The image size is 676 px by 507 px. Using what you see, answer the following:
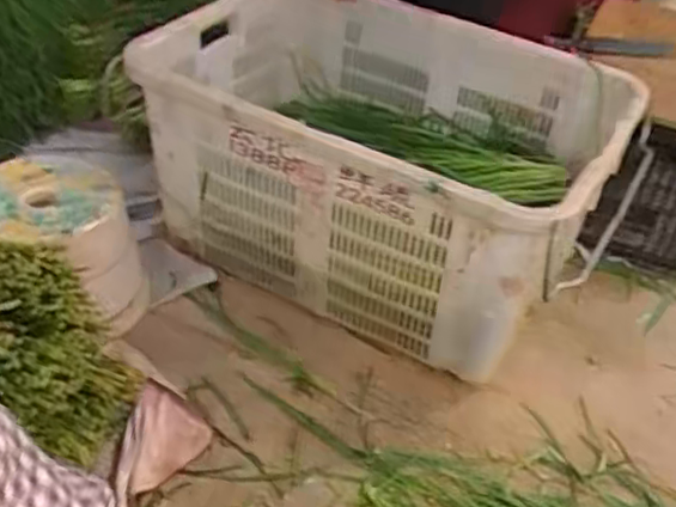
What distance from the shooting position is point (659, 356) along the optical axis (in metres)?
1.220

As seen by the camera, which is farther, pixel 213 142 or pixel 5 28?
pixel 5 28

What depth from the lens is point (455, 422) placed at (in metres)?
1.086

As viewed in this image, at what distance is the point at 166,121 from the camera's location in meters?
1.092

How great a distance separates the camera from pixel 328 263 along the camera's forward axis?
43.46 inches

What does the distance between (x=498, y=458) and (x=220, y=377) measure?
40.1 centimetres

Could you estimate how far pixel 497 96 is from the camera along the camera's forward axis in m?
1.338

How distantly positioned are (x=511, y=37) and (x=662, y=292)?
20.46 inches

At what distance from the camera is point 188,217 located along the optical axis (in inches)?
48.02

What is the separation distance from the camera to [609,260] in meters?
1.379

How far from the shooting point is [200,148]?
108.9 cm

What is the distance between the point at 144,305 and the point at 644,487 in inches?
30.80

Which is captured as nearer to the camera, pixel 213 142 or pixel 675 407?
pixel 213 142

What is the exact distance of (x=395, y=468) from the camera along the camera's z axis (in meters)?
1.013

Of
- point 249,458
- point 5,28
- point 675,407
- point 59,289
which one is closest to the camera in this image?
point 59,289

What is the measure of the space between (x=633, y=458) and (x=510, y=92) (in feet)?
2.021

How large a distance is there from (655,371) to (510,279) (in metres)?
0.385

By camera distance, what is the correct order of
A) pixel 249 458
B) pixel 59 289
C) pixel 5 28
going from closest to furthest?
pixel 59 289, pixel 249 458, pixel 5 28

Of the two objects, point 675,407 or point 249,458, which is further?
point 675,407

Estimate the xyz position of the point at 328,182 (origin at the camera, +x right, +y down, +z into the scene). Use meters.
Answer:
(-0.012, -0.091, 1.005)

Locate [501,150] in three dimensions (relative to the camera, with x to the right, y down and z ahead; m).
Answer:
(0.266, -0.168, 1.272)

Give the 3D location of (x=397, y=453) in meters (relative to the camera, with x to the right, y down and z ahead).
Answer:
(0.080, 0.268, 1.039)

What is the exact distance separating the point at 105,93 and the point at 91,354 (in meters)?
0.625
